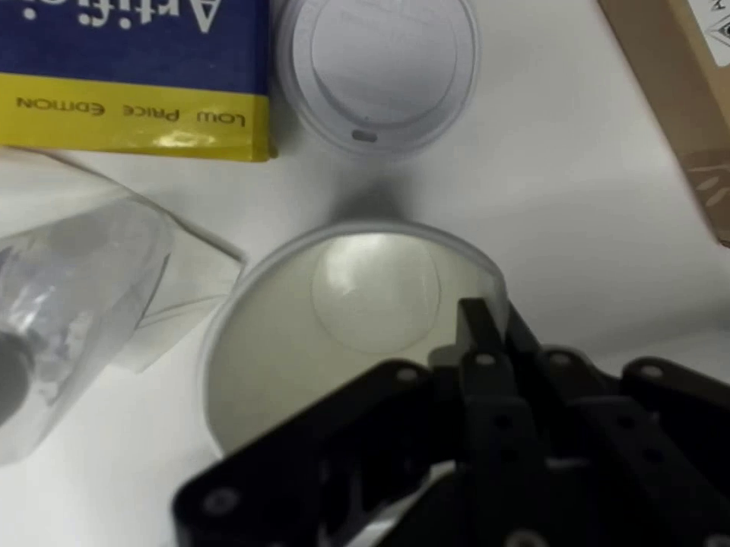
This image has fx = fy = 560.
Which has the larger depth value, point column 157, row 526 or point column 729, row 200? Return JSON.

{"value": "point column 729, row 200"}

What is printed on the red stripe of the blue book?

The stripe is yellow, not red; it says "Low Price Edition".

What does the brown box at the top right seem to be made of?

Cardboard

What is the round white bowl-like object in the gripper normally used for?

Holding food

